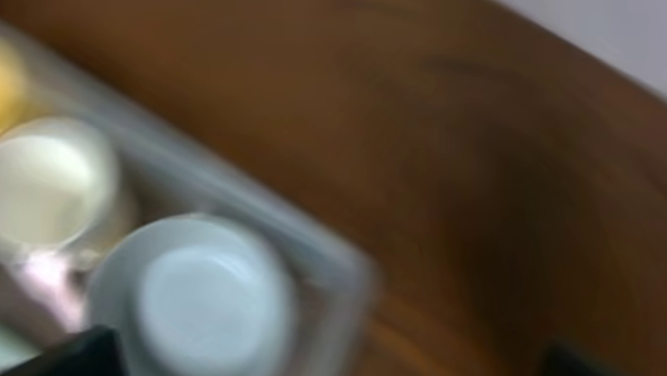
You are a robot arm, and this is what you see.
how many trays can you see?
There is one tray.
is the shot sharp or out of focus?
Out of focus, very blurry.
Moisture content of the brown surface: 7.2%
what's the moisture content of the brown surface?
The brown surface's moisture content is 7.2%.
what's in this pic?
A blurry view of a grey tray holding pale round dishes and a few other items, sitting on a dark brown wood-like surface.
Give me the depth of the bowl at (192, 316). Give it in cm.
31.7 centimeters
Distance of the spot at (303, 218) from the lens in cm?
36.9 centimeters
